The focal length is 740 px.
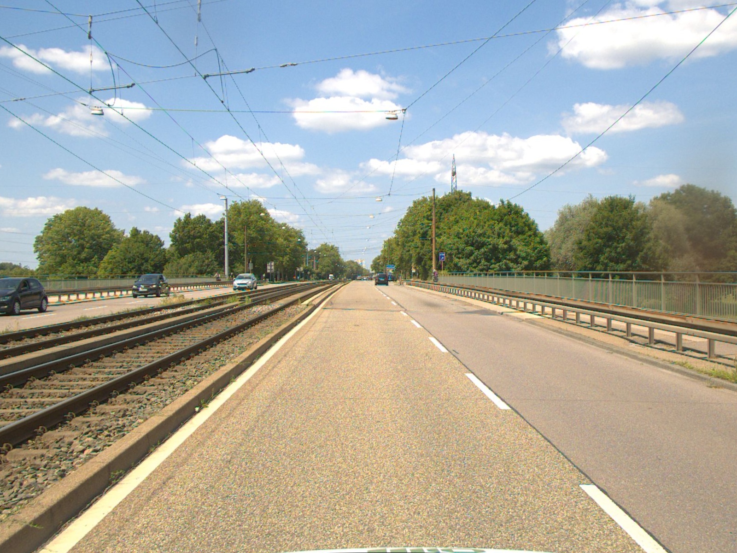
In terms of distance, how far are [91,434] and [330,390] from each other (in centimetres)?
374

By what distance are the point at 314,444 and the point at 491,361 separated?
22.5 ft

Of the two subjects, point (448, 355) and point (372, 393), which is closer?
point (372, 393)

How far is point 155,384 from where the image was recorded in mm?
9840

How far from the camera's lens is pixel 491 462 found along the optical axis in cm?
608

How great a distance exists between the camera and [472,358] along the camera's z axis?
1344 centimetres

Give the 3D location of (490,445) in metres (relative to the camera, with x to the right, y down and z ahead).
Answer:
(1.10, 1.46, 6.70)

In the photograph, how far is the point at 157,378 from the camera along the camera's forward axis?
1041 cm

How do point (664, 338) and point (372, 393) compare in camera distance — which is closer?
point (372, 393)

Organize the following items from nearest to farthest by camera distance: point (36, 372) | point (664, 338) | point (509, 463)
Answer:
point (509, 463), point (36, 372), point (664, 338)

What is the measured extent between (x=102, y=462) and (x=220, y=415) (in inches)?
101

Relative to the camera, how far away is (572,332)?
18.7 meters

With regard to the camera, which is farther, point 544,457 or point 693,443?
point 693,443

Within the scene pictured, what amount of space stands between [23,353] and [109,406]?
232 inches

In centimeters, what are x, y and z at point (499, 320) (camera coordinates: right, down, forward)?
(419, 136, 2371)

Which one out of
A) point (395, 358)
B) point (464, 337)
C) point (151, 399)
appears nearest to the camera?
point (151, 399)

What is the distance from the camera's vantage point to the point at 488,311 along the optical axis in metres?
28.9

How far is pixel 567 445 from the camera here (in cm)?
658

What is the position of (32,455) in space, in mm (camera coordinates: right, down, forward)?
(-2698, 1362, 6039)

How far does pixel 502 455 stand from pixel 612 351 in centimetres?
981

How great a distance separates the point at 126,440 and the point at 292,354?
778 cm

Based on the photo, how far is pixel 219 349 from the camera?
14249mm

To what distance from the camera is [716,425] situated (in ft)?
25.3
